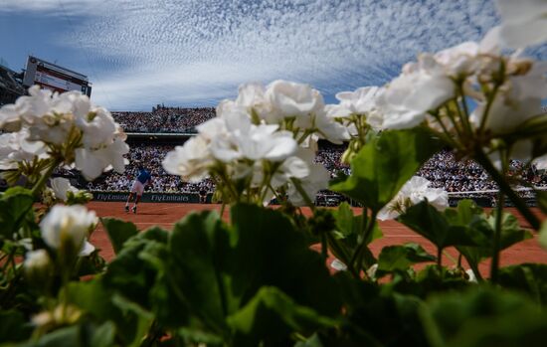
Q1. Please report how much more distance separates the camera from pixel (422, 141) than from pixel (252, 229).
A1. Looks like 0.04 m.

Q2. How far away does the flower stem at pixel (497, 238) sit from the point where this was shot?
A2. Looks like 0.23 m.

Q3. what depth is the green leaf at pixel (201, 267) at
A3. Roughly 0.21 m.

Q4. What's the camera's distance to pixel (469, 72)?
A4. Close to 0.21 m.

